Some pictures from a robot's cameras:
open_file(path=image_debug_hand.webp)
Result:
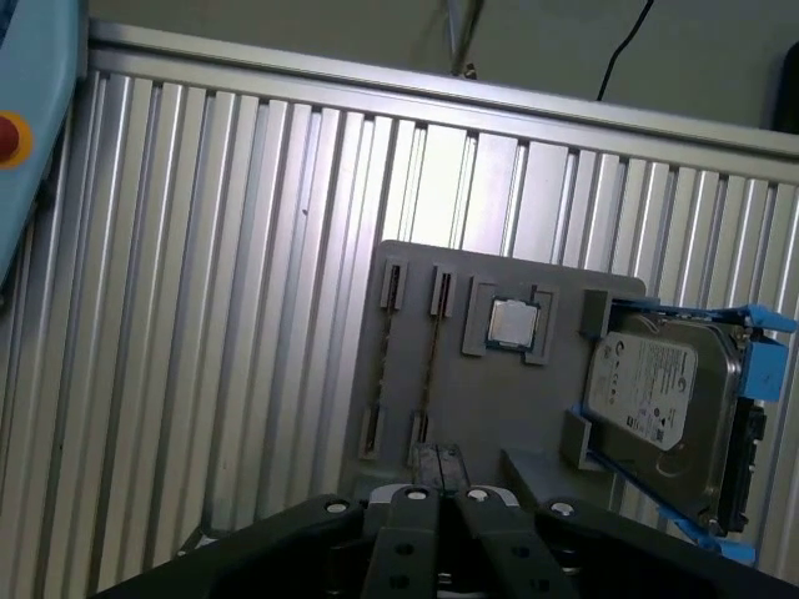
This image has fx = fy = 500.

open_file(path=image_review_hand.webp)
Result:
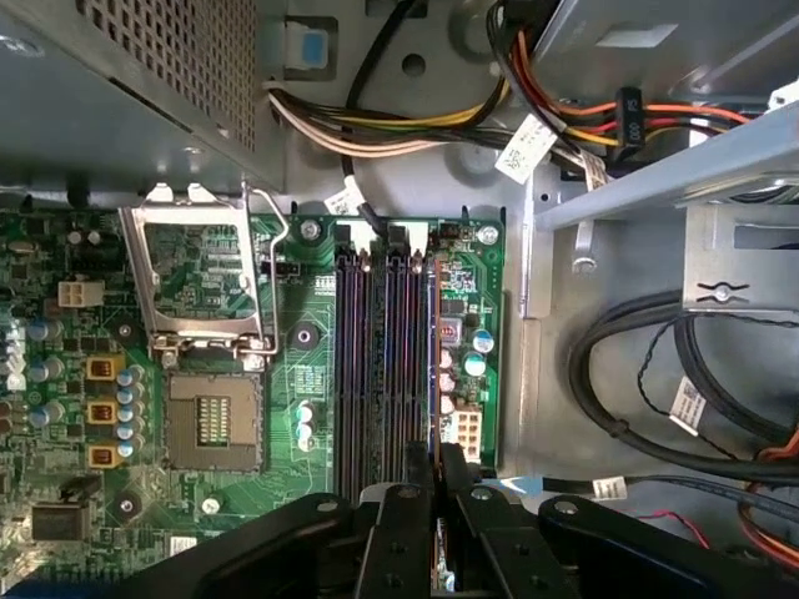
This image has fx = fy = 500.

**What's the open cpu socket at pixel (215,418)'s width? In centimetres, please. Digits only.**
3.8

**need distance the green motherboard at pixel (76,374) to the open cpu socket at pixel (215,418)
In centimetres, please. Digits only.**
6.1

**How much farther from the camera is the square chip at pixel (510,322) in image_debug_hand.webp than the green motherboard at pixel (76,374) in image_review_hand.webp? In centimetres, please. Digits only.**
15.5

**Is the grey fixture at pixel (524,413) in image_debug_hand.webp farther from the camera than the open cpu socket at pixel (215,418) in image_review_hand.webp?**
yes

